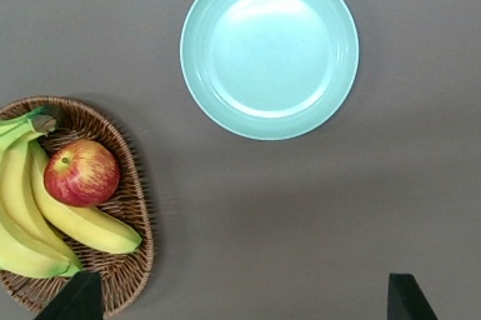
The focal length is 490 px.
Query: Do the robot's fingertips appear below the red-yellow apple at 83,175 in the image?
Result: yep
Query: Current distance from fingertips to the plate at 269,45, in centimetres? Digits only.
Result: 40.6
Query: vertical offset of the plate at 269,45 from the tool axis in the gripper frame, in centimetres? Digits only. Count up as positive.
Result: 9.0
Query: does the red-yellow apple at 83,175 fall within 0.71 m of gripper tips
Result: yep
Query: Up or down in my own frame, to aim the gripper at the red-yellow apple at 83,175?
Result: down
